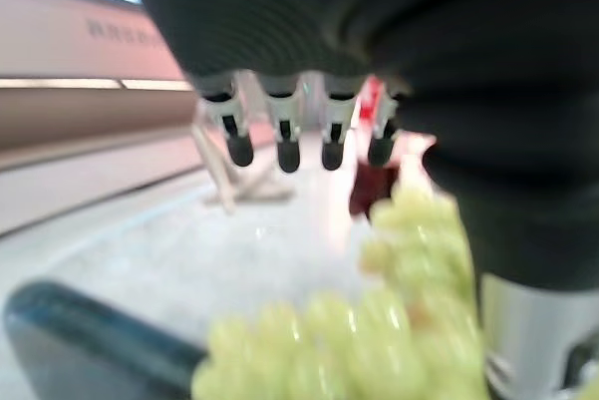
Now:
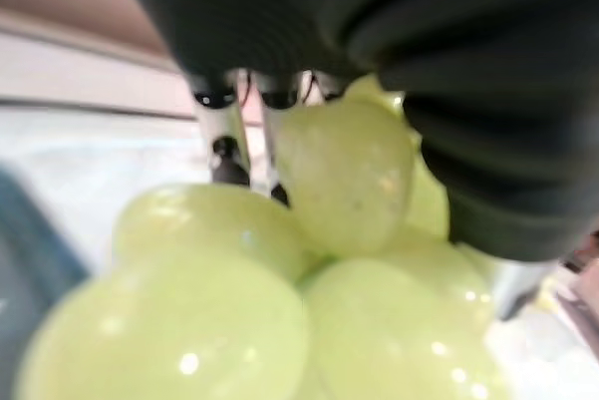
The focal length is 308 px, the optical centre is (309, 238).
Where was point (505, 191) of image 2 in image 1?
on the gripper
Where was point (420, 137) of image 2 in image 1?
on the gripper
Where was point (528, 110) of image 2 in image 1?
on the gripper
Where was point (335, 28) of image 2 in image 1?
on the gripper
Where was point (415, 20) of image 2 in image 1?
on the gripper
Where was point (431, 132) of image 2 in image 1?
on the gripper
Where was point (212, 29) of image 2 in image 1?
on the gripper
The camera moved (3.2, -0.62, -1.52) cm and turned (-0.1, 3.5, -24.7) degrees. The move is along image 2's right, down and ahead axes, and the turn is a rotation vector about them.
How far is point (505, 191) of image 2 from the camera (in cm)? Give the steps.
Same point in image 1: it moves with the camera, so can't triangulate
Depth by eye ~ 5.6 cm
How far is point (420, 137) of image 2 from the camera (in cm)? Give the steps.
Same point in image 1: it moves with the camera, so can't triangulate
Depth by eye ~ 6.6 cm
